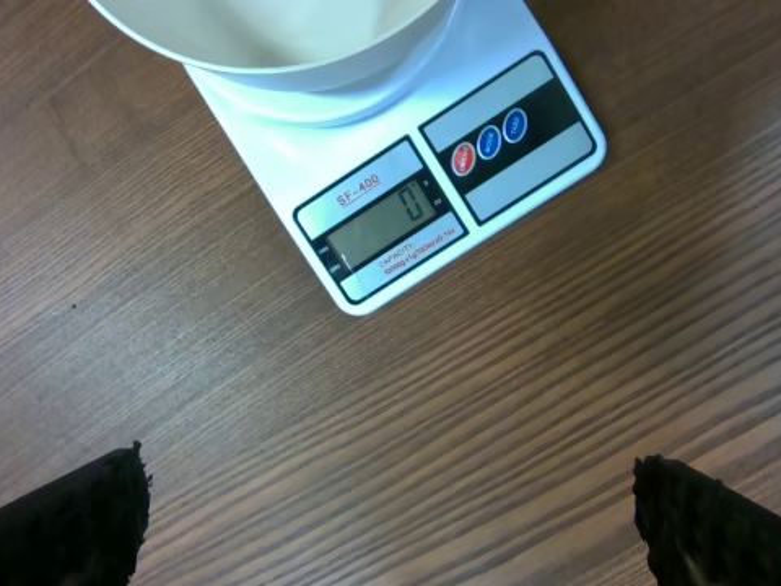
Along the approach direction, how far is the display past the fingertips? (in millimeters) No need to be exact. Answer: 176 mm
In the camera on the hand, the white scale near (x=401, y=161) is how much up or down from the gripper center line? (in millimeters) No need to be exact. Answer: 18 mm up
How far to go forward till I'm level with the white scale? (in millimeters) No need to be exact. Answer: 184 mm
